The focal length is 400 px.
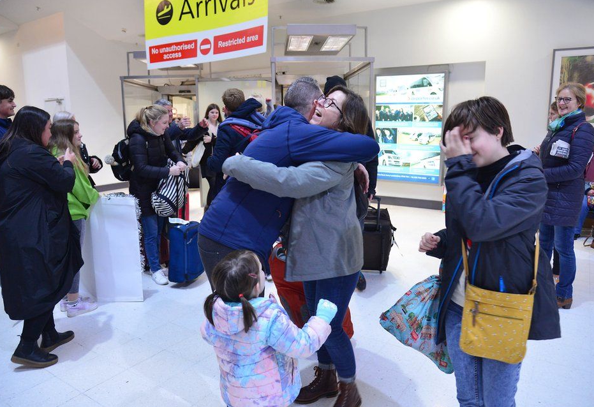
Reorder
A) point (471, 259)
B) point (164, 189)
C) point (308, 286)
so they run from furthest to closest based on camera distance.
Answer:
point (164, 189)
point (308, 286)
point (471, 259)

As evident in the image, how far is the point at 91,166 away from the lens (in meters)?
3.52

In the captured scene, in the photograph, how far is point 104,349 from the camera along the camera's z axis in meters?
2.65

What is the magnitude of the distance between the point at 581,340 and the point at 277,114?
8.63 ft

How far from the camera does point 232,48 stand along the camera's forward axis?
3476mm

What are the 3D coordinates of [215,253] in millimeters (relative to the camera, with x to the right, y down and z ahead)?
(-326, 200, 1611)

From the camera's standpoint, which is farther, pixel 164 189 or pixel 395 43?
pixel 395 43

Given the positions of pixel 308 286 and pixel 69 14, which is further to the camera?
pixel 69 14

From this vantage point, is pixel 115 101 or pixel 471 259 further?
pixel 115 101

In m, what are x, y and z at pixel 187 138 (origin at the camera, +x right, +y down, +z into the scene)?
(-1.23, -0.74, 4.52)

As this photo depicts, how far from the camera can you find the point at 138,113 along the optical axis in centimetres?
357

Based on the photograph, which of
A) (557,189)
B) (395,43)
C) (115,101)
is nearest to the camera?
(557,189)

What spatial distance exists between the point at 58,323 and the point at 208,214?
85.1 inches

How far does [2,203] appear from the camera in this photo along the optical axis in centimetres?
228

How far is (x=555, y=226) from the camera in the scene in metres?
3.15

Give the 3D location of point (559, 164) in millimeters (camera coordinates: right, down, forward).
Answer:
(1961, -288, 3017)

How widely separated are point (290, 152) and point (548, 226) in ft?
8.78

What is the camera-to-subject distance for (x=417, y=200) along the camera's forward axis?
273 inches

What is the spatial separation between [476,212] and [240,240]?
2.76 ft

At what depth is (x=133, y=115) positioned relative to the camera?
8.16 meters

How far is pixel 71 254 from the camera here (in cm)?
250

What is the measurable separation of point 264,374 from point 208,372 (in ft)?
3.64

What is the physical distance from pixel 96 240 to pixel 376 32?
220 inches
